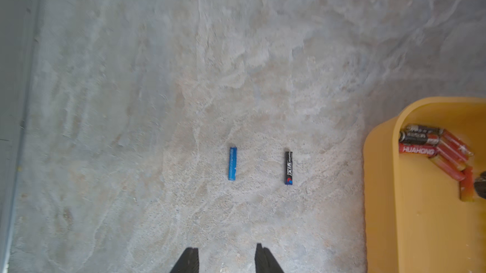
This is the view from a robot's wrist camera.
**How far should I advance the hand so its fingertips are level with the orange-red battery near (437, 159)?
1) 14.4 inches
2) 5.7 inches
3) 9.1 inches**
2

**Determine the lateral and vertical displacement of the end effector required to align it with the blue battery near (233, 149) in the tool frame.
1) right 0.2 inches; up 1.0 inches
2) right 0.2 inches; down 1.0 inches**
2

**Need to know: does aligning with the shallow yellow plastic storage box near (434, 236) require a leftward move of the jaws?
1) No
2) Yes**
1

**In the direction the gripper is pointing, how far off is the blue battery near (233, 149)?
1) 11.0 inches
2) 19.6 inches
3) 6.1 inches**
3

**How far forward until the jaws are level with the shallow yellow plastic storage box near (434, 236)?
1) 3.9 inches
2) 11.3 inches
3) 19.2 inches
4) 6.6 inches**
1

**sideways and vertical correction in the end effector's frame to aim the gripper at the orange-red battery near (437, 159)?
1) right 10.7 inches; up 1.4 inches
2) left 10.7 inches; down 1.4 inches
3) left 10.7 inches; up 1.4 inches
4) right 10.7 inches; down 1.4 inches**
4

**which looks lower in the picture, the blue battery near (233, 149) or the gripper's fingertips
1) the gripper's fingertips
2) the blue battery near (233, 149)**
1

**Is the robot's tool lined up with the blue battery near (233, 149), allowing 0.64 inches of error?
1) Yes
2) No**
2

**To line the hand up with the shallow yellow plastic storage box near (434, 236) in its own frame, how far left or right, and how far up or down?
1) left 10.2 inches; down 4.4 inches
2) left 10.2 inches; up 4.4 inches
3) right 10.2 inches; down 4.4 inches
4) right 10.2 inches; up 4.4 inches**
3

